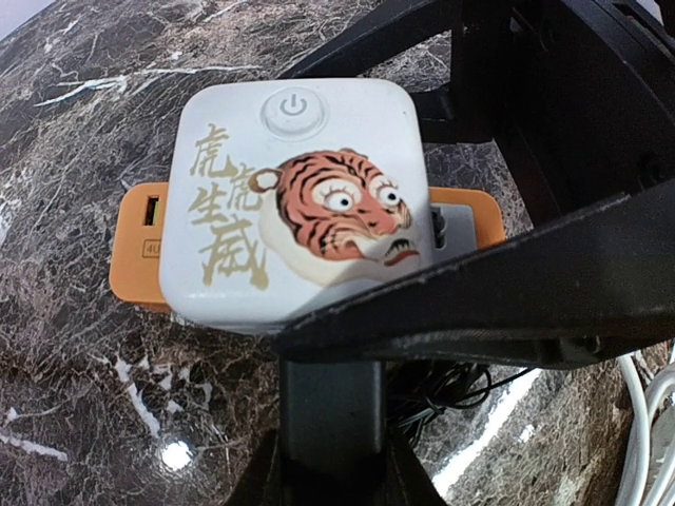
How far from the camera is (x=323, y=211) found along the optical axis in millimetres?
67

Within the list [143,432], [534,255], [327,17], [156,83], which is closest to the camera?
[534,255]

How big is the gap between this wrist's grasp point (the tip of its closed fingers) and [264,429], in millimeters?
56

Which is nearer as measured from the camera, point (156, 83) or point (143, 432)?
point (143, 432)

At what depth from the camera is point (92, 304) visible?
147 millimetres

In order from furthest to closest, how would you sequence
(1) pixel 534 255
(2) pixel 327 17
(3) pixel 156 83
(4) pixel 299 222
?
1. (2) pixel 327 17
2. (3) pixel 156 83
3. (4) pixel 299 222
4. (1) pixel 534 255

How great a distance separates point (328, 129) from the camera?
7.2cm

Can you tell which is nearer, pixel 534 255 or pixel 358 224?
pixel 534 255

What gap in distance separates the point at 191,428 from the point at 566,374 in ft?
0.59

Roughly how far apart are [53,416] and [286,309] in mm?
156

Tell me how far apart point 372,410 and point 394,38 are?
0.10 meters

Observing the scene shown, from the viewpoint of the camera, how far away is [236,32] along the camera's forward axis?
8.33 inches

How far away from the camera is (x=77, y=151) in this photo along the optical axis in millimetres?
174

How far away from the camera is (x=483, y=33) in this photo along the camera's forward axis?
8.3 centimetres

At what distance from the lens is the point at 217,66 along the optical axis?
0.653ft

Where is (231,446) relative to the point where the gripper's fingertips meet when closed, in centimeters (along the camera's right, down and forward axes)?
(-4.3, 2.6, 4.1)

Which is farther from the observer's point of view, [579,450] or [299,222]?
[579,450]

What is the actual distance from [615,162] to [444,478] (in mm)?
140

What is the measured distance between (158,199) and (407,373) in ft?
0.38

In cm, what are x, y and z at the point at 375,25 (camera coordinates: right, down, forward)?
(1.3, -6.1, 8.2)

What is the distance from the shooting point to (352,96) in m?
0.07

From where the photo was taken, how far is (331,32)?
0.22 m

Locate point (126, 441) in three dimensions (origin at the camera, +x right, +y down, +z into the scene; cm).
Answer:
(-9.0, 8.3, 12.9)

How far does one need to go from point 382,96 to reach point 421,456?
140 mm

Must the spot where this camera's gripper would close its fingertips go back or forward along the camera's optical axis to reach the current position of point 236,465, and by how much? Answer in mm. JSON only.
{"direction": "forward", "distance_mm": 38}

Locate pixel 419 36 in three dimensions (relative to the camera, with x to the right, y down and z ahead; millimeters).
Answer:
(25, -60, 85)

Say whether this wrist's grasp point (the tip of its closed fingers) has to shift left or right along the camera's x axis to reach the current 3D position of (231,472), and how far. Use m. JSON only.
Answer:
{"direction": "left", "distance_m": 0.043}
